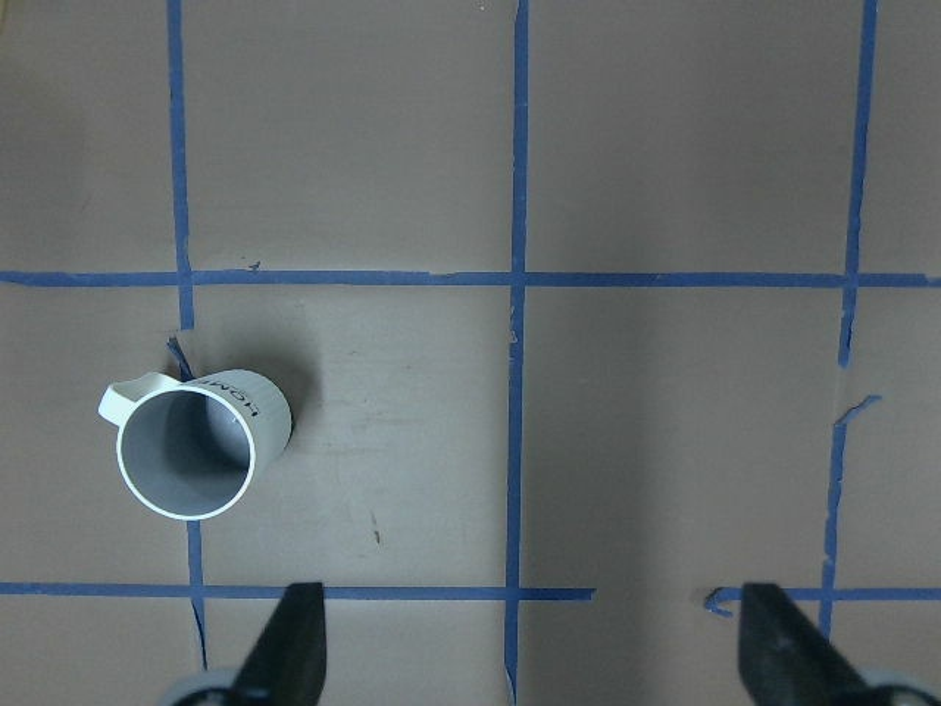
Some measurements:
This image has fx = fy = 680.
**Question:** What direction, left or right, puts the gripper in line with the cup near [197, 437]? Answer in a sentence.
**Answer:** To reach the cup near [197, 437], the hand has to go left.

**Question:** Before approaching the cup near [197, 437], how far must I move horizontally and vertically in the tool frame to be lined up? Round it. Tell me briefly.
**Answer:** You'd move 0.22 metres to the left and 0.04 metres down.

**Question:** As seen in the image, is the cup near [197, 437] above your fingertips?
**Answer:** Yes.

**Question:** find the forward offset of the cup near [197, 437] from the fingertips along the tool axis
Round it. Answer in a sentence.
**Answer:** Measured along the approach axis, the fingertips are short of the cup near [197, 437] by 0.33 metres.

